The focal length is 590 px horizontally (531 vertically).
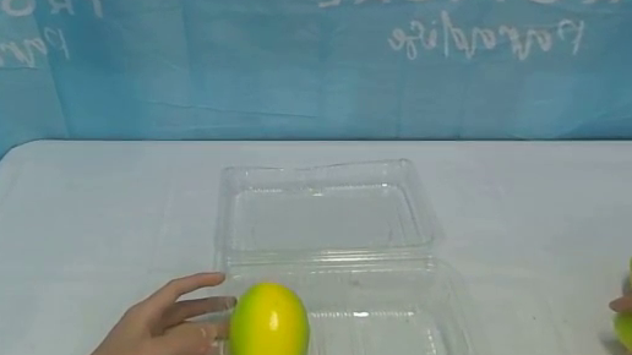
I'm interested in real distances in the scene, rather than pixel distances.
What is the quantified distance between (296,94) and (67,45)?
0.309 m

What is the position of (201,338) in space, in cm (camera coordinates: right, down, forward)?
(-9.8, 14.7, 51.7)

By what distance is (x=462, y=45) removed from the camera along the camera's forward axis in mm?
741

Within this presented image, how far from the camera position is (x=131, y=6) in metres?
0.662

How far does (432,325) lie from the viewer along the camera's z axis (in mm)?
604

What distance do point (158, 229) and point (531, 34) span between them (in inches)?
19.69

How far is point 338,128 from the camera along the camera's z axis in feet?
2.782

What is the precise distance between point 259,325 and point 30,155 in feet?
1.525

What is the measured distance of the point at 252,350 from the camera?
52.3cm

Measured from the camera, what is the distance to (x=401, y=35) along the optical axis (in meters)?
0.728

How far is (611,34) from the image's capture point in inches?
28.17

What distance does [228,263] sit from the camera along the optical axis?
0.650 metres

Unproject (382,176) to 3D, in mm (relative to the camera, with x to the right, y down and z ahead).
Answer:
(77, -4, 751)

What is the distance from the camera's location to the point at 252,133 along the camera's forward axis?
2.792 ft

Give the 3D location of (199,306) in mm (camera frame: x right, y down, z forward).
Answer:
(-108, 129, 557)
